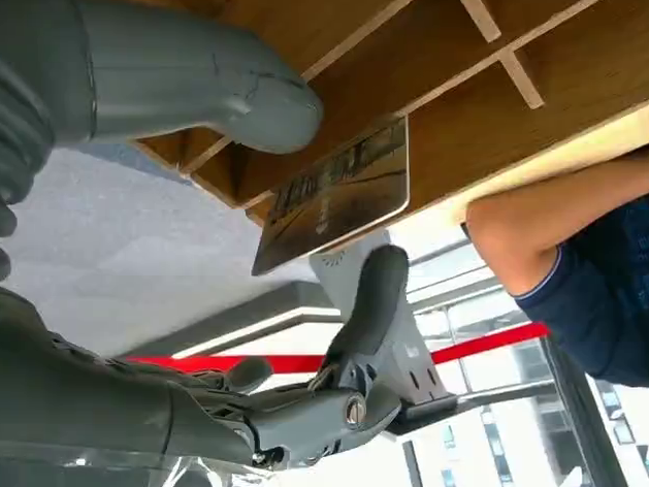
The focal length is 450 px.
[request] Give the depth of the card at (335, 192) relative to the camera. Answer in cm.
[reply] That's 13.3 centimeters.
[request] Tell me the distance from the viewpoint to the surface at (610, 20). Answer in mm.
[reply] I'd say 125 millimeters.
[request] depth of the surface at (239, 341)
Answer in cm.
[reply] About 325.4 centimeters from the camera.
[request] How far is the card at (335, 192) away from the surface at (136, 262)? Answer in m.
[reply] 2.358 meters or so.
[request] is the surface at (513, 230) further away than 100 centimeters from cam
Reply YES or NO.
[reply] NO
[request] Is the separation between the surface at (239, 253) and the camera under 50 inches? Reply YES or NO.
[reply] NO
